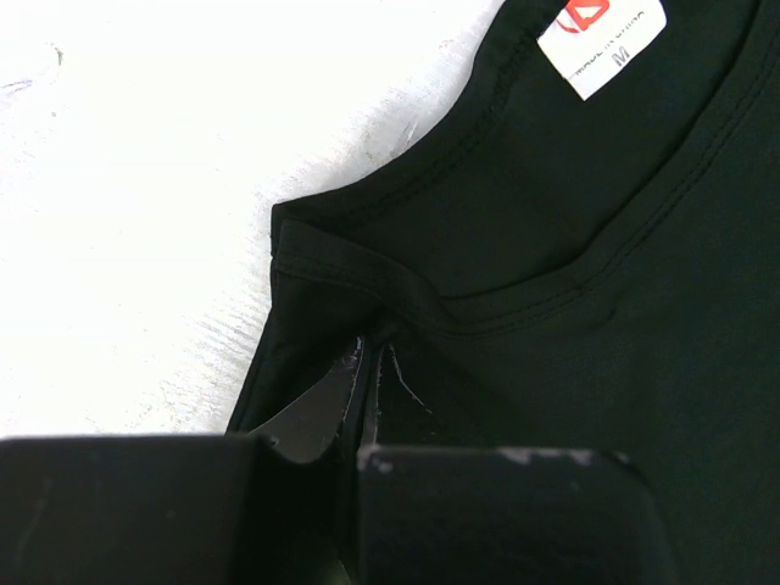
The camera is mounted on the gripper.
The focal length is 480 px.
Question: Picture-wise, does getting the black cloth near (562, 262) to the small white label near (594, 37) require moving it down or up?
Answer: Up.

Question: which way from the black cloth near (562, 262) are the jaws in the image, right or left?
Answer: Left.

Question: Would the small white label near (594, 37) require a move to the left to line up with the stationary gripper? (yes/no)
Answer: Yes.

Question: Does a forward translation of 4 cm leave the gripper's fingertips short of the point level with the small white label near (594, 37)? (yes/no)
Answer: Yes.

